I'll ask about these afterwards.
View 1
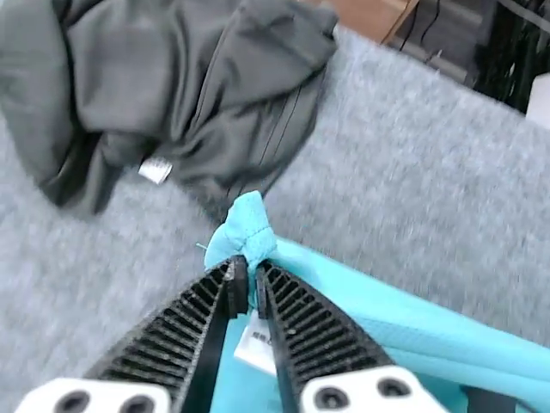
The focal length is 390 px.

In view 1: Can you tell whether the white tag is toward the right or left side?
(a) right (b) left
(b)
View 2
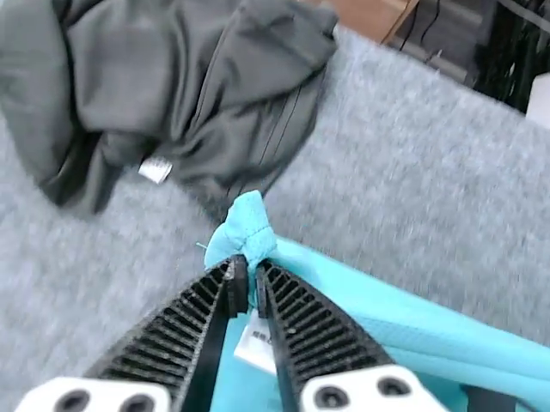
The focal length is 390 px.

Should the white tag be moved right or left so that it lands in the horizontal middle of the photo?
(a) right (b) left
(a)
